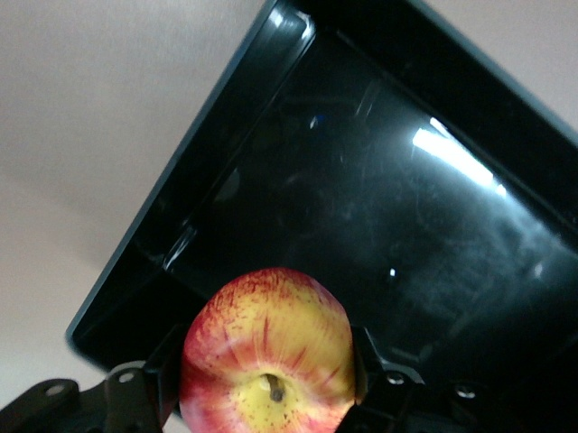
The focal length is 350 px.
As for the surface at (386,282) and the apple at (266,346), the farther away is the surface at (386,282).
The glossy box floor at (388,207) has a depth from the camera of 25.4 centimeters.
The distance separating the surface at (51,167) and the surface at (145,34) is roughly 12.8 centimeters.
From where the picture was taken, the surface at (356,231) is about 26.1 centimeters away.
